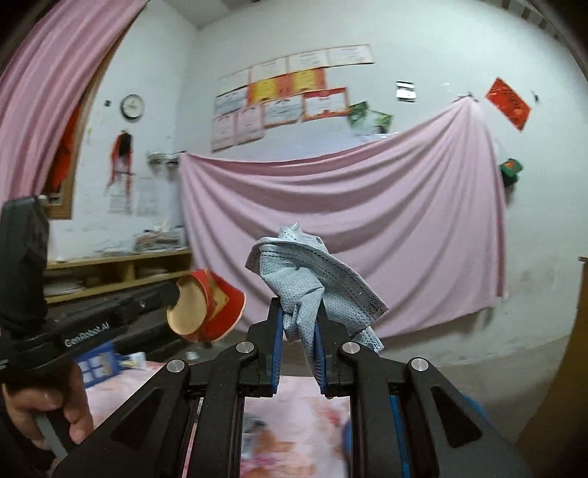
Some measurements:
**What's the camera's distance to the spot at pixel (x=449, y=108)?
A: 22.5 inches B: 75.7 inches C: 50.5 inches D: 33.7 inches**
D

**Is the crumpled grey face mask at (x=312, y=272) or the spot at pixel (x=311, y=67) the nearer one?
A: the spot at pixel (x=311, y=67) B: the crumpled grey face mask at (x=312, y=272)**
B

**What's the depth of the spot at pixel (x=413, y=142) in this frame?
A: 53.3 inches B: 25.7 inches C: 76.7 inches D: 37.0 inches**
D

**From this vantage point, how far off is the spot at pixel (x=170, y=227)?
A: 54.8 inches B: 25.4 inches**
A

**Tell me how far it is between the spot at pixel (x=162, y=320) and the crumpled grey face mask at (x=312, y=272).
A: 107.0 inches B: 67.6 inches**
B

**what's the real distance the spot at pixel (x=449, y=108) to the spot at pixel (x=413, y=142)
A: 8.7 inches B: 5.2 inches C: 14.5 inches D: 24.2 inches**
C

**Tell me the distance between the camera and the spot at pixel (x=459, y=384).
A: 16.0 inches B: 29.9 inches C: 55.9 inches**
B

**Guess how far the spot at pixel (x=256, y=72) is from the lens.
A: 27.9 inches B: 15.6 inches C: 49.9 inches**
C

